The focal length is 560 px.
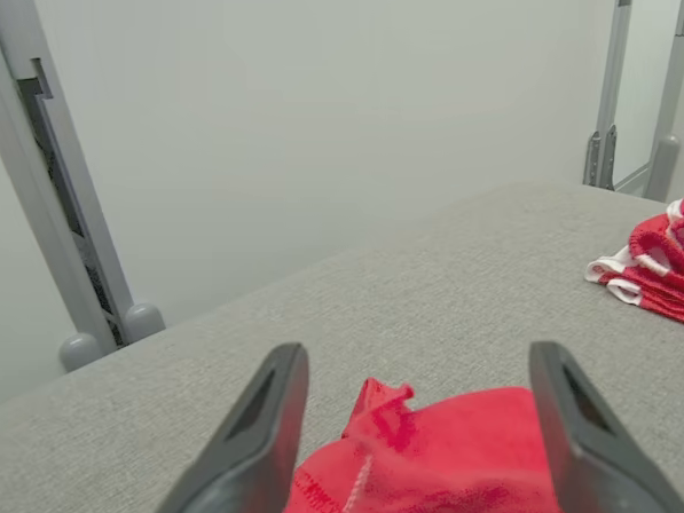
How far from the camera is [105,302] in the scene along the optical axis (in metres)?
0.658

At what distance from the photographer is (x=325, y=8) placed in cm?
69.1

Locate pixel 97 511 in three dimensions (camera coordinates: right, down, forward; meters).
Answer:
(-0.103, 0.109, 0.246)

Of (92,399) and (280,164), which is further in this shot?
(280,164)

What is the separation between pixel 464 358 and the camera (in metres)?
0.334

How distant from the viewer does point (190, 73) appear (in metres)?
0.626

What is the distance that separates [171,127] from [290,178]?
15.7cm

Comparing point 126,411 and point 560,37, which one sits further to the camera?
point 560,37

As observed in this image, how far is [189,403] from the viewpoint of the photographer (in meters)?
0.314

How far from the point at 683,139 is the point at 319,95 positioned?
0.706 metres

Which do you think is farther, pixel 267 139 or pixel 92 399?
pixel 267 139

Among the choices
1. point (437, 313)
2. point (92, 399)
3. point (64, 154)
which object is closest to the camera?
point (92, 399)

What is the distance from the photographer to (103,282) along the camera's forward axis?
0.646 metres

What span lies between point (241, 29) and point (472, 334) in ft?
1.458

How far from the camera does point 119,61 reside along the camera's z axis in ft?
1.917

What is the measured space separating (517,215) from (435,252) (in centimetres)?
12.4

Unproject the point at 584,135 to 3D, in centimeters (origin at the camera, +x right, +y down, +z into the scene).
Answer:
(48.6, -24.5, 110.7)

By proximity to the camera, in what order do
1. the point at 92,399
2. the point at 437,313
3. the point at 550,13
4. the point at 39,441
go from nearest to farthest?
1. the point at 39,441
2. the point at 92,399
3. the point at 437,313
4. the point at 550,13

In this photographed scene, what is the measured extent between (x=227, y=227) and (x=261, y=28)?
223mm

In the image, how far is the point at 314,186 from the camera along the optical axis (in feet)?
2.504

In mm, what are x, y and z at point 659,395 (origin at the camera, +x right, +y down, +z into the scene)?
(180, 78, 293)

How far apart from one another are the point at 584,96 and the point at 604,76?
0.214 feet

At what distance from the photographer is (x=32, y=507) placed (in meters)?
0.253
